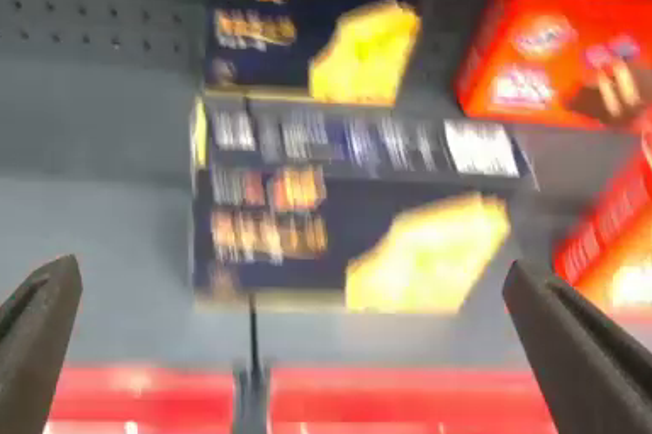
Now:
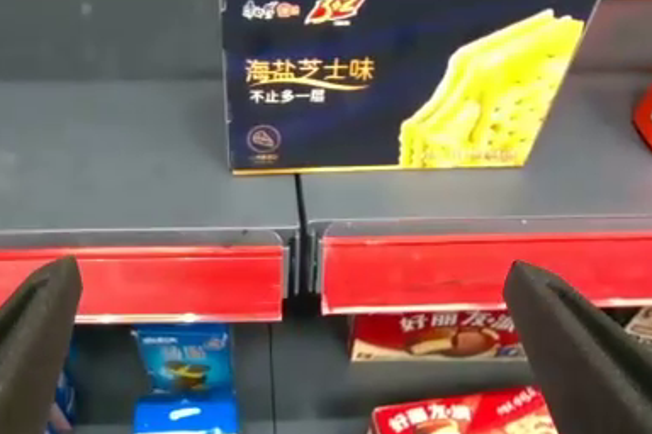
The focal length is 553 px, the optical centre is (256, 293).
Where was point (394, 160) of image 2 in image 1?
[342, 302]
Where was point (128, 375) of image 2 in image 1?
hidden
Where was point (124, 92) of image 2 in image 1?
[94, 196]
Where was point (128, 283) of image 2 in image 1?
[90, 405]
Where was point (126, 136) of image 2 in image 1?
[94, 248]
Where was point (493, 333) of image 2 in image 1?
hidden
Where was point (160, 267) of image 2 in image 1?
[121, 392]
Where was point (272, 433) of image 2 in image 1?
out of view
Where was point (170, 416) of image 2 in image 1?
out of view
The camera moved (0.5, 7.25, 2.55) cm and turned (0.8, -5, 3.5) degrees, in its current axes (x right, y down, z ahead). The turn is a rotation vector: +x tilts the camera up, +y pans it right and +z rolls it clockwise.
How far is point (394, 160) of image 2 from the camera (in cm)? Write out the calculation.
Match in image 1: (342, 302)
Lens distortion: small
Corrected for the turn = (342, 302) rotated by (-0.8, 5, -3.5) degrees = (393, 303)
Shift in y = 303 - 160 = 143 px
Pixels from centre = 303 - 293 = 10 px
Depth = (focal length * move down - pixels from centre * move ahead) / shift = (553 * 7.25 - 10 * 2.55) / 143 = (4009.25 - 25.5) / 143 = 3983.75 / 143 = 27.9 cm
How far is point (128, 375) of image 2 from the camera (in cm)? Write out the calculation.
Match in image 1: hidden, so can't triangulate
Depth: about 67.7 cm
